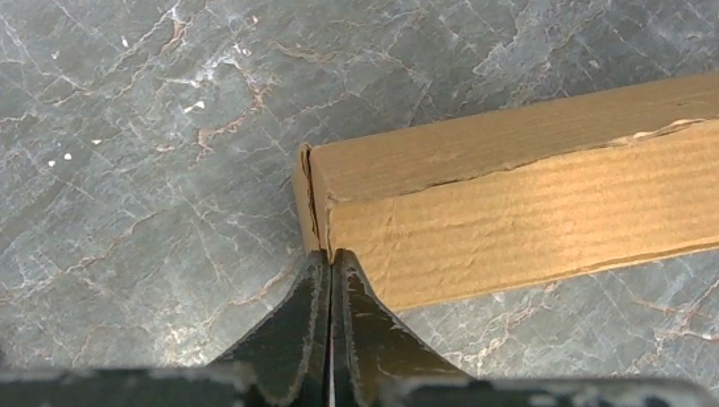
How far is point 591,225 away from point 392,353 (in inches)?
4.29

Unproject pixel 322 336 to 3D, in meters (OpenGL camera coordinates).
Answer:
(-0.006, -0.022, -0.093)

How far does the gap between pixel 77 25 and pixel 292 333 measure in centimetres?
21.5

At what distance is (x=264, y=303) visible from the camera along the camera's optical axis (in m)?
0.247

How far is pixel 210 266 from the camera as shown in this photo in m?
0.245

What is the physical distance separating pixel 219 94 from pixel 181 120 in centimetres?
2.0

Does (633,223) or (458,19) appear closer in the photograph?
(633,223)

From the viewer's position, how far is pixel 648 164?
0.170m

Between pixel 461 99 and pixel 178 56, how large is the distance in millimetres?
129

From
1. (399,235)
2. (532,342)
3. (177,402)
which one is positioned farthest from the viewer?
(532,342)

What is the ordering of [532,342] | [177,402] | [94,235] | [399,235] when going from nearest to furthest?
[177,402] < [399,235] < [94,235] < [532,342]

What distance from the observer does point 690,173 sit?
173 millimetres

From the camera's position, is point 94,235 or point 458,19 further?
point 458,19

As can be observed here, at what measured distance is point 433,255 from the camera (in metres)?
0.164

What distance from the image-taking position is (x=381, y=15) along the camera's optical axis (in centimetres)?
26.3

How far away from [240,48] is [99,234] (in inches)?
4.01

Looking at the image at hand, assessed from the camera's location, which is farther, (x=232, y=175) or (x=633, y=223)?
(x=232, y=175)

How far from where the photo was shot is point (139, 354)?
23.9cm

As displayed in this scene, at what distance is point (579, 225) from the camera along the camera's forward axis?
169mm

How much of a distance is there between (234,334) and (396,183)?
132 mm

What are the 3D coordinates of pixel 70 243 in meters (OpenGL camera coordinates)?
(-0.123, -0.017, -0.238)

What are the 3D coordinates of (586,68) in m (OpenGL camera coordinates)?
(0.108, 0.065, -0.274)

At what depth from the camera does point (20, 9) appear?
242mm
